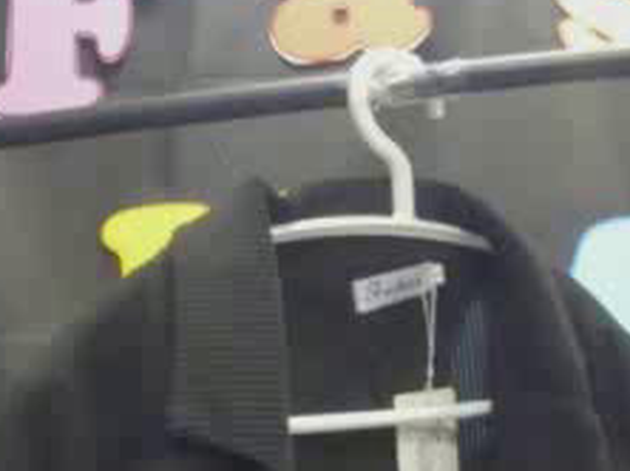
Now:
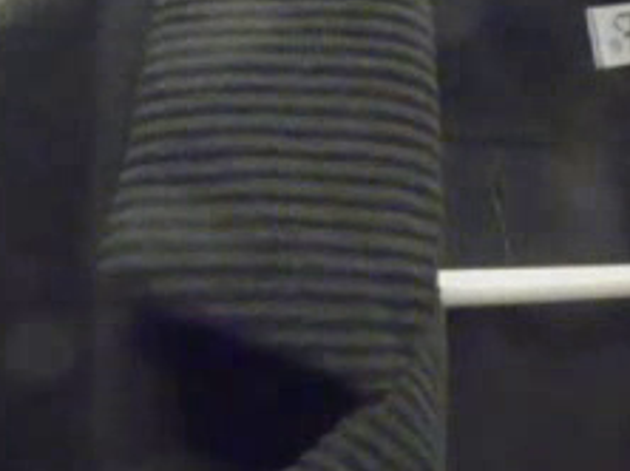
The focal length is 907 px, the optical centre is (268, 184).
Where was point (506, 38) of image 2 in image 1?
[311, 301]
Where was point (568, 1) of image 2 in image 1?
[344, 279]
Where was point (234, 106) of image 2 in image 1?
[213, 365]
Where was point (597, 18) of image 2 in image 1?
[358, 286]
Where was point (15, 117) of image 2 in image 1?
[110, 363]
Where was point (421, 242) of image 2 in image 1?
[285, 415]
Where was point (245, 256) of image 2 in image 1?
[222, 423]
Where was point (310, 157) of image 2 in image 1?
[244, 385]
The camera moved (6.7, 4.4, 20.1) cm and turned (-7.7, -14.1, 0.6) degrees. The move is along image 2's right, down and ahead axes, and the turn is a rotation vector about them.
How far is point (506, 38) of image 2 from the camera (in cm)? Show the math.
In image 1: (311, 301)
Lens distortion: too large to triangulate
Depth by eye ≈ 20.3 cm
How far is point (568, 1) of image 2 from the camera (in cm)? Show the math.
In image 1: (344, 279)
Lens distortion: too large to triangulate
Depth by eye ≈ 20.6 cm
